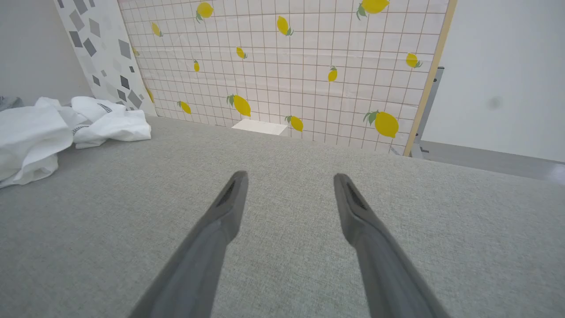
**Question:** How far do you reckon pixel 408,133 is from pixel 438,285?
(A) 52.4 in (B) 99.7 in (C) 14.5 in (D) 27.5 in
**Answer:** D

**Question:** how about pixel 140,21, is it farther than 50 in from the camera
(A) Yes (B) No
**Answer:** B

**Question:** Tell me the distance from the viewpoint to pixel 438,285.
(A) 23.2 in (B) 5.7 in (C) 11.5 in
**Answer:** B

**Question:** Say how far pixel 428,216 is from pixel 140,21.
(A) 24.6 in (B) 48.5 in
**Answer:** B

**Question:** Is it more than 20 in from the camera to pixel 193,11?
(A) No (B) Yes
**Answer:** B

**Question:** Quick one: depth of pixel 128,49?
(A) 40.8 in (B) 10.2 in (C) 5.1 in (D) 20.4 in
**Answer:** A

